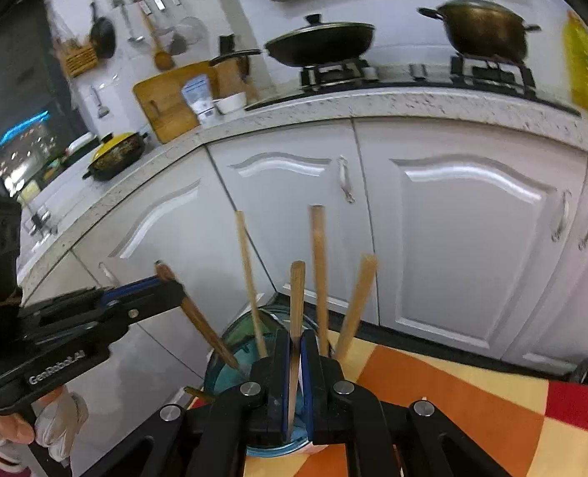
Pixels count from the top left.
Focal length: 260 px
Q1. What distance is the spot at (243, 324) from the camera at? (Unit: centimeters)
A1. It's about 21.5 centimeters away.

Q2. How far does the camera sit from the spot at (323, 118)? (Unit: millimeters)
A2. That's 432 millimeters.

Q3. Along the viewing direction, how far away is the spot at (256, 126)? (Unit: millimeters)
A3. It's roughly 525 millimeters from the lens.

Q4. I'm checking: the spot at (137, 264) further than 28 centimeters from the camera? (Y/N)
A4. Y

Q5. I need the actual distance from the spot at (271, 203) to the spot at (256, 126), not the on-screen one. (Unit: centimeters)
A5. It's about 23.9 centimeters.

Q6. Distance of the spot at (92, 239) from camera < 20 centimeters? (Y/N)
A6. N

